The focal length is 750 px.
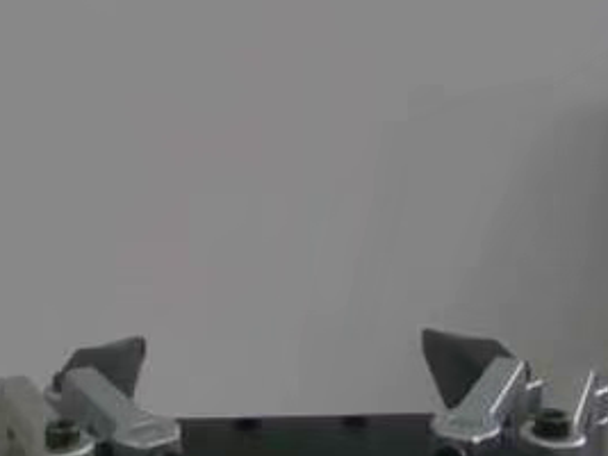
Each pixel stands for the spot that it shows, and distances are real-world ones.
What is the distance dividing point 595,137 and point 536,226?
10.5 cm

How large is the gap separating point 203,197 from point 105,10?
166 mm

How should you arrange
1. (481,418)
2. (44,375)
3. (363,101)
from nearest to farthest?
1. (481,418)
2. (44,375)
3. (363,101)

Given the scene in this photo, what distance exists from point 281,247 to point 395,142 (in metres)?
0.133

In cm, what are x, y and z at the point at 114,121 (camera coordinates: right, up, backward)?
(-14.7, 8.2, -57.1)

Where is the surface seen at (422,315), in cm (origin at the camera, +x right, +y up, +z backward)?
(9.6, -7.1, -62.6)

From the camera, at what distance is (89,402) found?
0.557 ft

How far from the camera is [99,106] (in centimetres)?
56.9

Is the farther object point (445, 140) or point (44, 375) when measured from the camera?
point (445, 140)

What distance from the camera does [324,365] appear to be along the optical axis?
60.0cm

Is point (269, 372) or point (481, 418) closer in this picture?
point (481, 418)

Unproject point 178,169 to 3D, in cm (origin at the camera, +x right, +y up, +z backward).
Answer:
(-9.8, 4.6, -58.2)

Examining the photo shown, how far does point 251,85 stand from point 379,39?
0.120 m

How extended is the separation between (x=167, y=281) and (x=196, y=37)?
0.195 metres

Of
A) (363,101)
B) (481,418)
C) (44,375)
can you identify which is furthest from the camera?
(363,101)

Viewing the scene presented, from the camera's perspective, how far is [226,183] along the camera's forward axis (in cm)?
59.1

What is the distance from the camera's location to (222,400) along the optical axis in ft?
1.893

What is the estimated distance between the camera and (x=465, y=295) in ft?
2.092

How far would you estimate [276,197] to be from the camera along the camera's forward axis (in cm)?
60.1

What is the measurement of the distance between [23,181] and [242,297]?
18.8 centimetres

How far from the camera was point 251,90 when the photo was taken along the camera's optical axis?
1.978 feet

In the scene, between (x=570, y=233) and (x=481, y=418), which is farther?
(x=570, y=233)

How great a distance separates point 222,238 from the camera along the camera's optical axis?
1.926 ft
